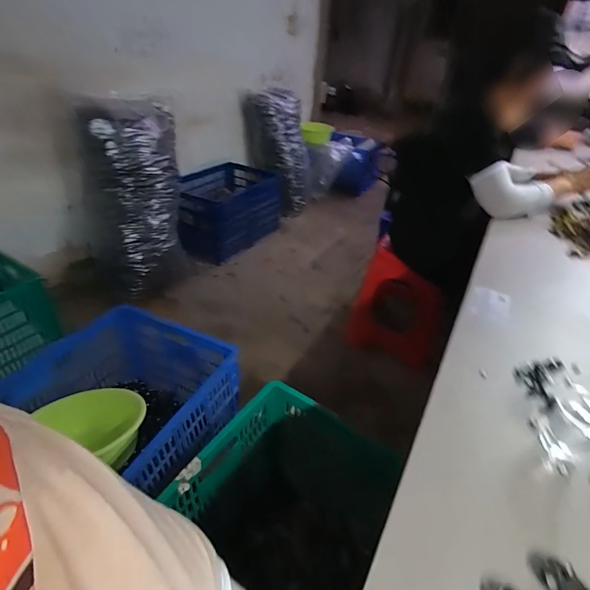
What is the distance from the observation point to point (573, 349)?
0.627 m

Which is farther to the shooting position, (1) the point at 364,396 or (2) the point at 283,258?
(2) the point at 283,258

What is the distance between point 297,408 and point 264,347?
2.622ft

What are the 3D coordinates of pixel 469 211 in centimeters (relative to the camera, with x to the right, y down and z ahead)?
(58.6, -28.0, 122.7)

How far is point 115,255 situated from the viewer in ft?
5.410

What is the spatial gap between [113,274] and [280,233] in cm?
94.0

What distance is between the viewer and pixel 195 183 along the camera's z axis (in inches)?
85.33

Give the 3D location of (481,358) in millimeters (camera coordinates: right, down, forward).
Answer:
(301, 102, 590)

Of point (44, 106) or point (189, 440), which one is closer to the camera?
point (189, 440)

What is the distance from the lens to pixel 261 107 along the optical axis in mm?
2187

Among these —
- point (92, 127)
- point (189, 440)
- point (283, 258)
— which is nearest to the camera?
point (189, 440)

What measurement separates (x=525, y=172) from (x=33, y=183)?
1.726 m

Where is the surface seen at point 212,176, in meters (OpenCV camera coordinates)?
(-0.502, -0.723, 2.235)

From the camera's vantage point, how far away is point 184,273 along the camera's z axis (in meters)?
1.901

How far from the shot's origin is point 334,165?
2.678 meters

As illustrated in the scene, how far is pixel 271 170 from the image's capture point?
7.938 feet

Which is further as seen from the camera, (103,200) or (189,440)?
(103,200)

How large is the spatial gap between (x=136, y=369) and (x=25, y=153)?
0.860 meters

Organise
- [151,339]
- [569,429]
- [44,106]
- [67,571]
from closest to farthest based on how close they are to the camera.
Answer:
[67,571]
[569,429]
[151,339]
[44,106]

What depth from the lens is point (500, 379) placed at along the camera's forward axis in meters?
0.560

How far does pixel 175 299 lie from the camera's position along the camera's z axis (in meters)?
1.778

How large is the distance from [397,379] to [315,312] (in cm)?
60.9

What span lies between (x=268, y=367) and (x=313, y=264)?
0.696m
